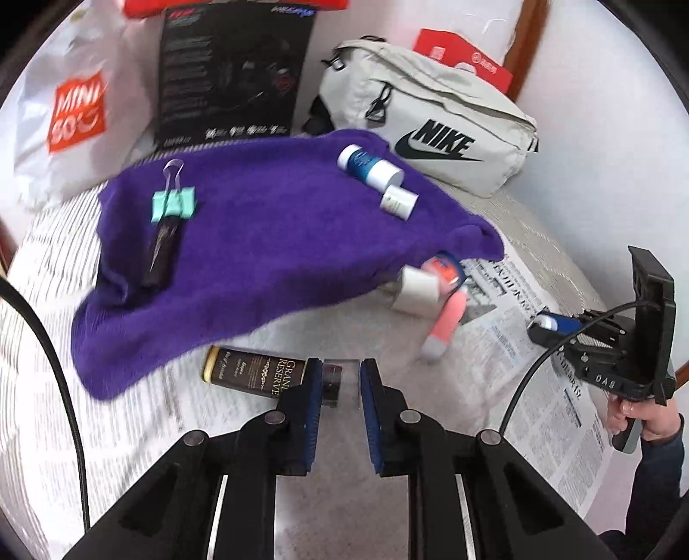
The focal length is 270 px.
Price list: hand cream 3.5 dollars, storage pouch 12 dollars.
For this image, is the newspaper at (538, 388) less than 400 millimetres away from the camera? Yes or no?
yes
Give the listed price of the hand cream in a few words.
3.5 dollars
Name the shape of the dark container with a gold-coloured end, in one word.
Cylindrical
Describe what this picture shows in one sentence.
A black gripper reaches toward a dark tube on a newspaper-covered surface, with a purple cloth, small bottles, a white bag and a black box beyond it, while a hand at the right holds another gripper.
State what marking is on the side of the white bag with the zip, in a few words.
A black Nike name and swoosh
